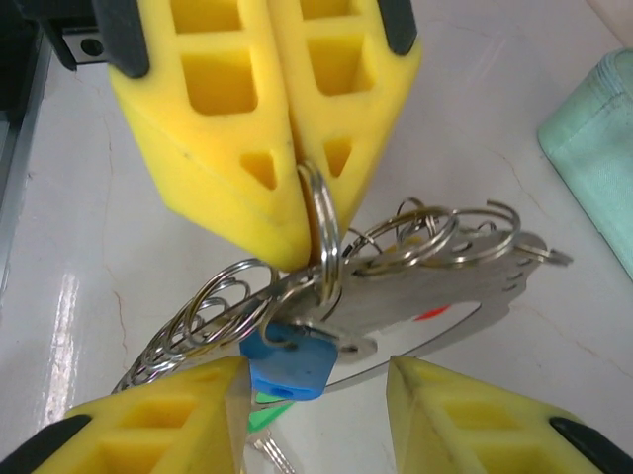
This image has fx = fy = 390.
(1) Camera-to-blue tag located at (287, 362) range?
Solution: 9.4 cm.
(2) Across and up/down, how far is the blue tag located at (287, 362) from where the TCP is pointing?
Solution: 0.8 cm to the left / 0.3 cm up.
